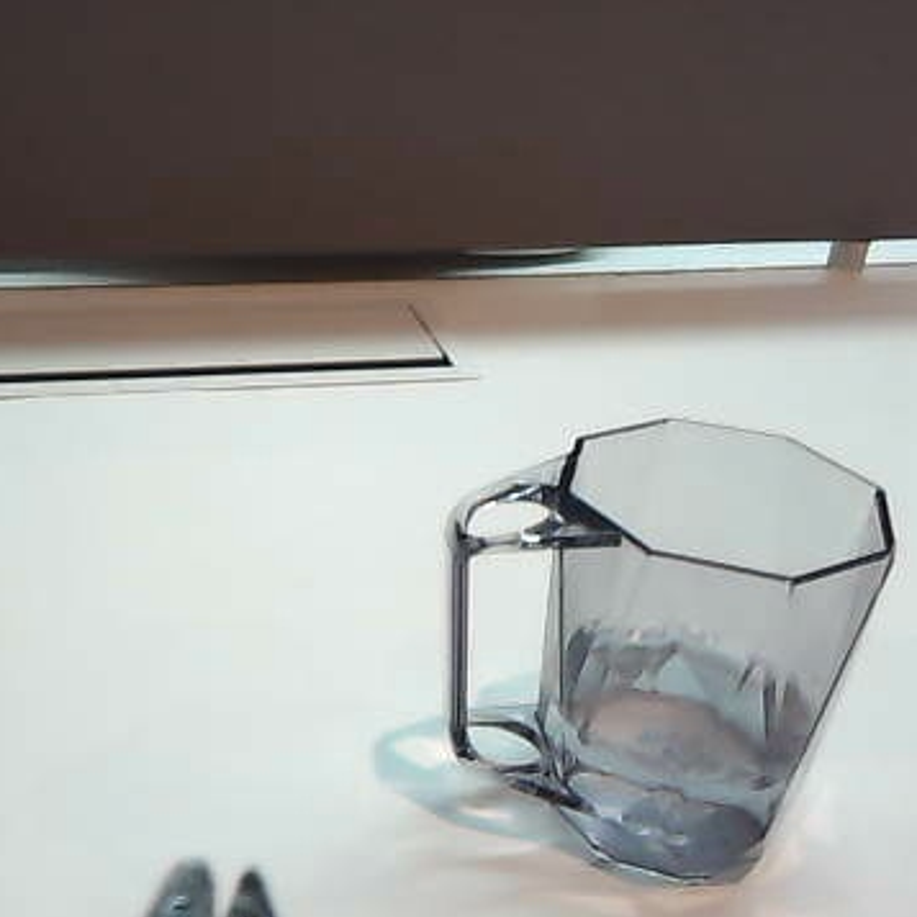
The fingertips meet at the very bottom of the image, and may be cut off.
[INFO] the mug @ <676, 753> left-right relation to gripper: Right
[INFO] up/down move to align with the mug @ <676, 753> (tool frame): 0.13 m down
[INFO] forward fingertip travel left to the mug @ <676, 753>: 0.15 m
